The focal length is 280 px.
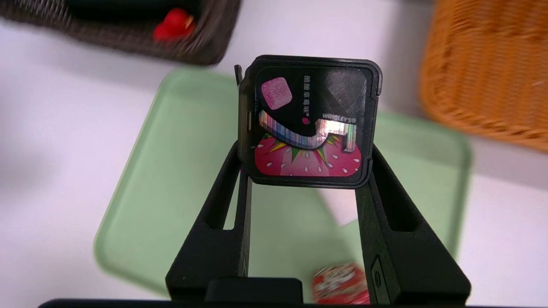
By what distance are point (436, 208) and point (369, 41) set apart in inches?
8.61

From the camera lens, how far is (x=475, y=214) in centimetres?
28.9

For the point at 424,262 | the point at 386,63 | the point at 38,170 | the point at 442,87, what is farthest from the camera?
the point at 38,170

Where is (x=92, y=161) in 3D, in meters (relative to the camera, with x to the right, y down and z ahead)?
(-0.242, 0.008, 0.363)

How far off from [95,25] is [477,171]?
1.746 ft

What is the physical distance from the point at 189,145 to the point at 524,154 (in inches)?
15.00

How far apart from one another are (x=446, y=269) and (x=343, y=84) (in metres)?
0.053

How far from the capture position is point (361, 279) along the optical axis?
23.4cm

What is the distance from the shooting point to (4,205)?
36.3cm

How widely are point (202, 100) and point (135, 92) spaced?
0.334 ft

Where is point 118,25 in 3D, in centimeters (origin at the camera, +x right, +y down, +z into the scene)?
(-22.7, -18.8, 39.5)

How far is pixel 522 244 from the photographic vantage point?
27.6cm

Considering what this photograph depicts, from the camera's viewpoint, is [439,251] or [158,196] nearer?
[439,251]

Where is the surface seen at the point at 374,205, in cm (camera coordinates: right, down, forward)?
(2.9, 1.5, 8.2)

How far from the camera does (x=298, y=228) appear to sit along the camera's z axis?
1.007 feet

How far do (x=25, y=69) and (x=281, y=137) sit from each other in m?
0.523

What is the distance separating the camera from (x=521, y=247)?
10.87 inches

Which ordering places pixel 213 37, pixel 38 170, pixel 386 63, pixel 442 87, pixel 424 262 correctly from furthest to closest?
pixel 38 170 > pixel 386 63 > pixel 442 87 > pixel 213 37 > pixel 424 262

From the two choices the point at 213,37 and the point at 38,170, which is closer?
the point at 213,37

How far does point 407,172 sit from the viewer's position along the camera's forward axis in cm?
30.7

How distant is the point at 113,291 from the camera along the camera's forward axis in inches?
12.46

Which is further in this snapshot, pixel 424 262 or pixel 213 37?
pixel 213 37

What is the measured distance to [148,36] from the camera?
0.388 metres
